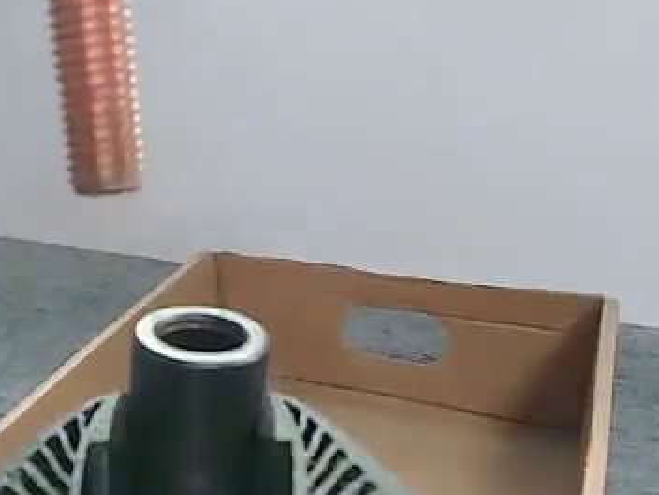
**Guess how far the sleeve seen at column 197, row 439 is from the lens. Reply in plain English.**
The camera sees the sleeve seen at column 197, row 439 at a depth of 11.1 cm.

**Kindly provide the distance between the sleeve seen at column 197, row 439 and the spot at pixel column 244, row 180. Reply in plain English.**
The distance of the sleeve seen at column 197, row 439 from the spot at pixel column 244, row 180 is about 42.0 cm.

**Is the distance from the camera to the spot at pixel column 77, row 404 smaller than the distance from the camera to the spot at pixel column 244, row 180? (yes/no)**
Yes.

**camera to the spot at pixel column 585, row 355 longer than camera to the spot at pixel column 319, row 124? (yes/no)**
No.

